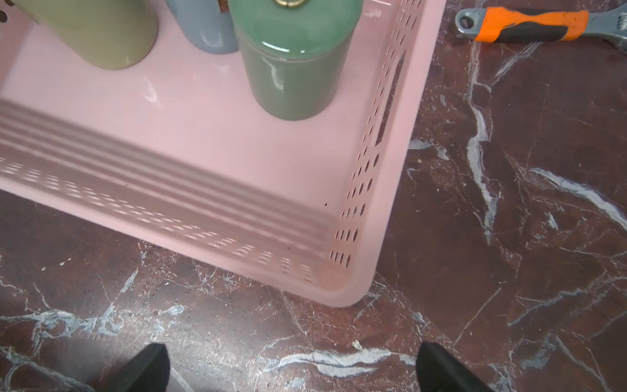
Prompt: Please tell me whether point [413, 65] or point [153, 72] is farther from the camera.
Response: point [153, 72]

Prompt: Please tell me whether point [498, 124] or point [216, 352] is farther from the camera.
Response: point [498, 124]

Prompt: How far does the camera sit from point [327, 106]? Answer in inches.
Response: 9.3

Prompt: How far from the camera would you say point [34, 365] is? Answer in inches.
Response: 7.4

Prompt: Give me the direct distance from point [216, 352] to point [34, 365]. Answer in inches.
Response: 5.7

